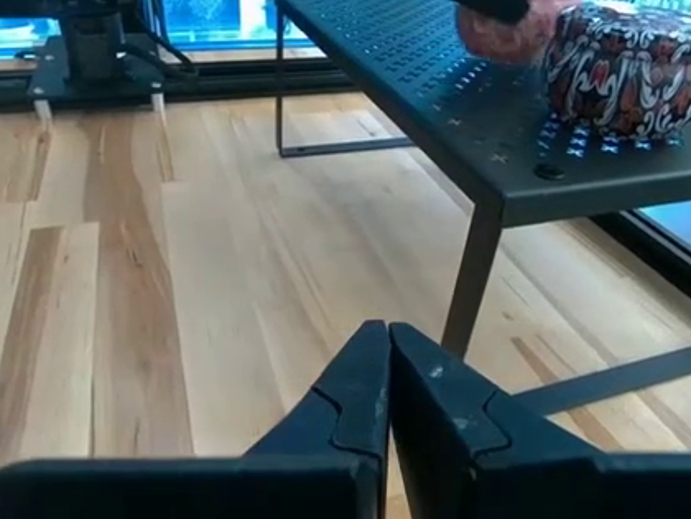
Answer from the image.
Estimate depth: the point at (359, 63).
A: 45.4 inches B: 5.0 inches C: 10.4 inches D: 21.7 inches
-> C: 10.4 inches
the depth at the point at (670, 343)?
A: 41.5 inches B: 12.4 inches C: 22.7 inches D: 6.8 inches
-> B: 12.4 inches
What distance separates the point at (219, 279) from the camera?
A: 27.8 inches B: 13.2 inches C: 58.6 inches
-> B: 13.2 inches
